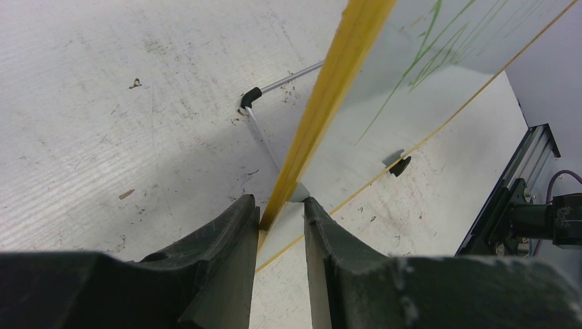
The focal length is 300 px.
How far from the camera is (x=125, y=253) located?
230 mm

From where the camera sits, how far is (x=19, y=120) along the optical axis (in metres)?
0.20

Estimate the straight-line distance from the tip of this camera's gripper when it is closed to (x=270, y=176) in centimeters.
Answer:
15.6

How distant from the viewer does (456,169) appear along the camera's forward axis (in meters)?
0.49

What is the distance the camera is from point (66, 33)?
0.22 metres

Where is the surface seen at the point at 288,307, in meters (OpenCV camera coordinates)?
(-0.001, 0.142, 0.302)

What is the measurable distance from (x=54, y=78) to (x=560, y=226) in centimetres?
67.2

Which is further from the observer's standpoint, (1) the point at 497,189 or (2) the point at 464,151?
(1) the point at 497,189

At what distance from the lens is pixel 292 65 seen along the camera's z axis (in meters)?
0.33

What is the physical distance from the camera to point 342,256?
0.07 metres

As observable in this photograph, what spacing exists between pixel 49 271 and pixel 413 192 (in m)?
0.45

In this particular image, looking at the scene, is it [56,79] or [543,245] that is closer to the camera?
[56,79]

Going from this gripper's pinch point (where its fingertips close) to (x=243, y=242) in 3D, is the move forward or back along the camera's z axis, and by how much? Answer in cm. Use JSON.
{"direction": "back", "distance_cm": 4.4}

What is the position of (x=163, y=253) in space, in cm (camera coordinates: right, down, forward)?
(-3.2, 2.2, 7.6)

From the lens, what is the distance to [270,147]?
30.8 centimetres

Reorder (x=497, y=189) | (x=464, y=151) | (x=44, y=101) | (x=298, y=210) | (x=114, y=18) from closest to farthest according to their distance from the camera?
1. (x=298, y=210)
2. (x=44, y=101)
3. (x=114, y=18)
4. (x=464, y=151)
5. (x=497, y=189)

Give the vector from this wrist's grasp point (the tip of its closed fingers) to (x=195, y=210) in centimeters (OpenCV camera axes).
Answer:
(-7.8, 2.0, 11.2)

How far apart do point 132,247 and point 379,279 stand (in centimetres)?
24.6

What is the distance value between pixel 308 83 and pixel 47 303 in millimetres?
336

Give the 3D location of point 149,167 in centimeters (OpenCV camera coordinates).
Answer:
(-11.6, -0.1, 24.6)

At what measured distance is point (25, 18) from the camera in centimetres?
21.2

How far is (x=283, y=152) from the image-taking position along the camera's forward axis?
1.034 feet

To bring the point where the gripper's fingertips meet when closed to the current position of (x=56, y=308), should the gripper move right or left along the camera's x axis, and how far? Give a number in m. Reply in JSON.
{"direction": "left", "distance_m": 0.019}

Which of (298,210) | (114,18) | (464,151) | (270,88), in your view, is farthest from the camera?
(464,151)

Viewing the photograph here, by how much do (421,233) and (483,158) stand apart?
233 millimetres

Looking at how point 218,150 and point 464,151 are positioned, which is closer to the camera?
point 218,150

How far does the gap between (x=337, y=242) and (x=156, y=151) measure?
0.689 feet
